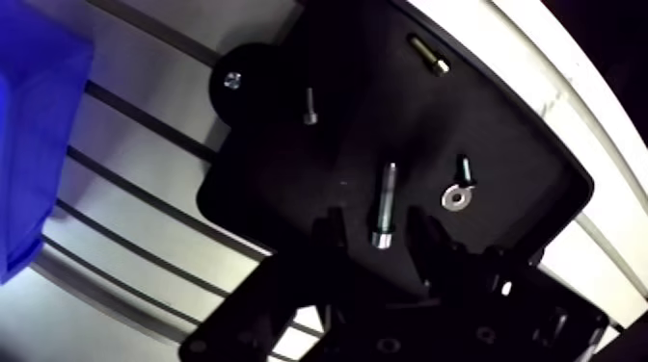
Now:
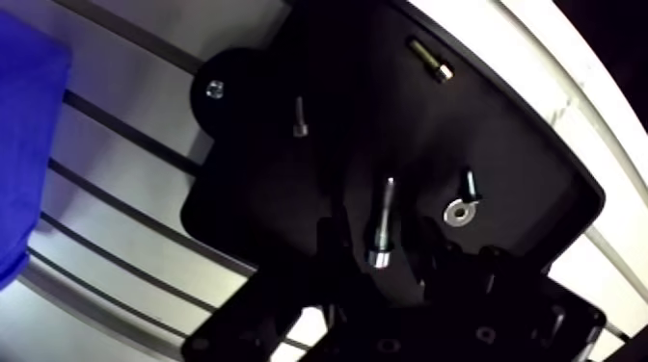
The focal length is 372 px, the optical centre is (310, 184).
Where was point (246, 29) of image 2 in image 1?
[261, 26]
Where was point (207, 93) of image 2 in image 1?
[225, 84]
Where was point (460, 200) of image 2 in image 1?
[457, 186]
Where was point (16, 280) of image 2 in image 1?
[28, 267]
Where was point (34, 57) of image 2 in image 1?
[60, 48]
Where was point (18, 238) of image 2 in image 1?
[33, 225]
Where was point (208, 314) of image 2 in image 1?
[220, 299]
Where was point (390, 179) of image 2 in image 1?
[392, 164]
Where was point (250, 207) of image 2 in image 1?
[261, 191]
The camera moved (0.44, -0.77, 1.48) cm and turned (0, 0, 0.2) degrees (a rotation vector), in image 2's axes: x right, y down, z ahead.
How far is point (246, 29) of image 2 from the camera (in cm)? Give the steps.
Same point in image 1: (261, 26)
Lens distortion: too large to triangulate
Depth by eye ≈ 14.9 cm
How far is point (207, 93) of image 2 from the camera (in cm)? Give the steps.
Same point in image 1: (225, 84)
Lens distortion: small
With the camera's turn undone = (225, 84) rotated by (0, 0, -0.2) degrees = (225, 84)
Disparity in x = 225 − 207 = 18 px
Pixels from centre = 225 − 310 = -85 px
Depth = (focal length × move right − pixels from centre × move ahead) / disparity = (372 × 0.44 − (-85) × 1.48) / 18 = (163.68 − (-125.8)) / 18 = 289.48 / 18 = 16.1 cm
